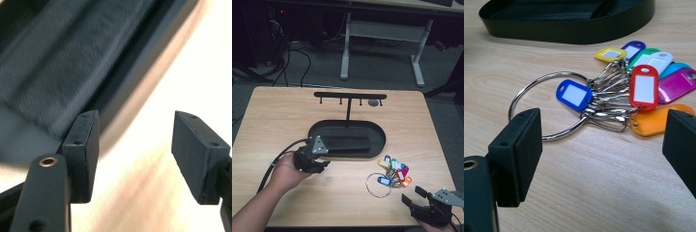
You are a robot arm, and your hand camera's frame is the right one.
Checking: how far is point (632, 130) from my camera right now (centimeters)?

15.4 cm

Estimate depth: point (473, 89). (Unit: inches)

9.7 in

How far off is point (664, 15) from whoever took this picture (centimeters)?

26.4 cm

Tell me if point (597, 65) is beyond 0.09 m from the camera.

yep

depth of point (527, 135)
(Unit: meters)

0.083 m

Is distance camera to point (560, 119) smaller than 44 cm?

yep

